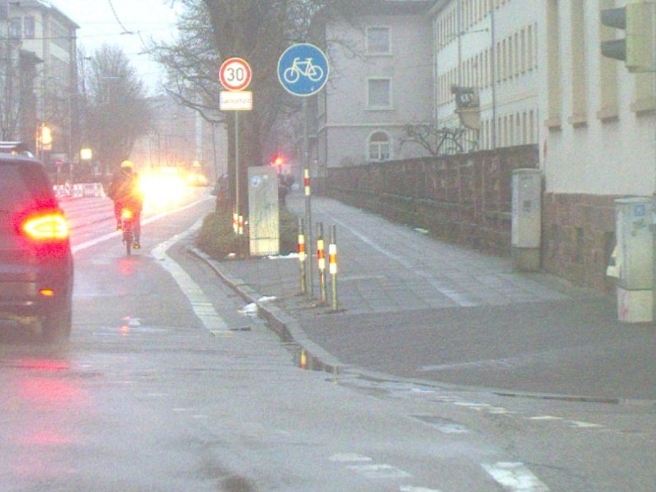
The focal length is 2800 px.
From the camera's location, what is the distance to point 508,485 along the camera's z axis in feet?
46.0

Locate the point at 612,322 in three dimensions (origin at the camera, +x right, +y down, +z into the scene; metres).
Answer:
(2.62, 0.70, 25.82)

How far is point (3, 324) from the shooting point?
24378mm

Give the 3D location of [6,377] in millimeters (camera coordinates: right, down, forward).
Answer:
(-2404, 976, 20965)

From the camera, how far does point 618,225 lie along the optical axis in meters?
30.0

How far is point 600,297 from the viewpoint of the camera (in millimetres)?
29158

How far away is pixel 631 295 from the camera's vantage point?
28577 millimetres

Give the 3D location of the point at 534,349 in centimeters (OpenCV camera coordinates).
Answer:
(173, 86, 2344)

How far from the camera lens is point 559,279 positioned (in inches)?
1320

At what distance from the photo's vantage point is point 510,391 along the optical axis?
20676 mm

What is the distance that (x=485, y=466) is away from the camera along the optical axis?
48.2 feet

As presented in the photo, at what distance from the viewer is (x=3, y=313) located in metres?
24.3
